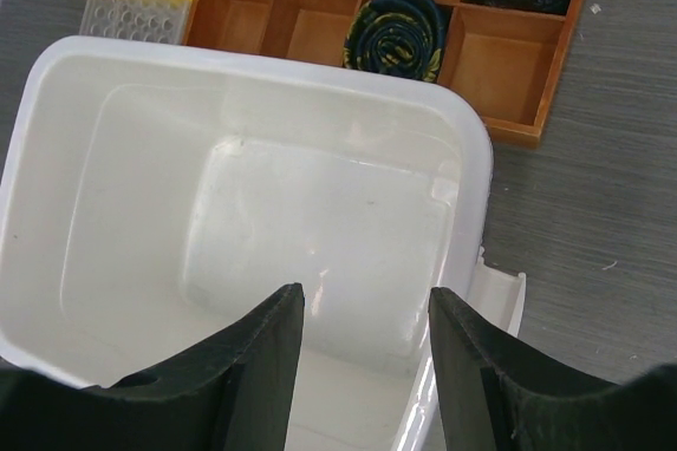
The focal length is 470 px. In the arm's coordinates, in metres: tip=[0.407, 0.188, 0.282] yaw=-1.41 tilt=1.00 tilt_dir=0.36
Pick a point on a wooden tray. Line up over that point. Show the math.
Wooden tray: pixel (253, 7)
Spot straight below the gripper: (461, 290)
Offset right in the image ≈ -0.201 m
Offset up in the image ≈ 0.288 m
Image right, in the arm's axes = (cos(yaw), sin(yaw)) = (cos(-1.41), sin(-1.41)) = (0.160, -0.987)
Image up, in the arm's axes = (-sin(yaw), cos(yaw)) = (0.987, 0.160)
Move = offset right · image right + offset up · image up = -0.201 · (0.160, -0.987) + 0.288 · (0.987, 0.160) = (0.252, 0.244) m
Goal = tip + move = (0.407, 0.188) + (0.252, 0.244) = (0.659, 0.432) m
Length of the move = √(0.252² + 0.244²) = 0.351 m
Already lined up (within 0.02 m)? 0.351 ≥ 0.02, so no
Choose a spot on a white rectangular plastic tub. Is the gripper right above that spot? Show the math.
White rectangular plastic tub: pixel (182, 182)
Spot straight below the gripper: (461, 290)
Offset right in the image ≈ -0.274 m
Offset up in the image ≈ 0.108 m
Image right, in the arm's axes = (cos(yaw), sin(yaw)) = (cos(-1.41), sin(-1.41)) = (0.160, -0.987)
Image up, in the arm's axes = (-sin(yaw), cos(yaw)) = (0.987, 0.160)
Move = offset right · image right + offset up · image up = -0.274 · (0.160, -0.987) + 0.108 · (0.987, 0.160) = (0.063, 0.288) m
Goal = tip + move = (0.407, 0.188) + (0.063, 0.288) = (0.470, 0.476) m
Length of the move = √(0.063² + 0.288²) = 0.295 m
Lined up (within 0.02 m)? 0.295 ≥ 0.02, so no
